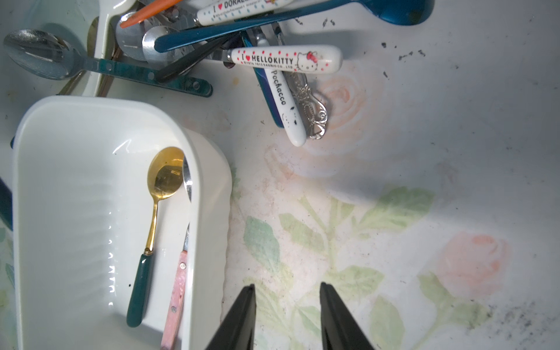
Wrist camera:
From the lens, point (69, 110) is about 14.4 centimeters away.
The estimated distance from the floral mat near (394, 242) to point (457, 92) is 11.1 centimeters.
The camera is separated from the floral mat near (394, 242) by 15.5 centimeters.
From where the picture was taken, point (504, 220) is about 13.8 centimeters away.
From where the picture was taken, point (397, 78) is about 14.7 centimeters away.
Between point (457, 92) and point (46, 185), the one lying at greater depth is point (46, 185).
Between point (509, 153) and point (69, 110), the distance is 31.5 centimeters.
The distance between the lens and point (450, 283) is 14.9 centimeters.
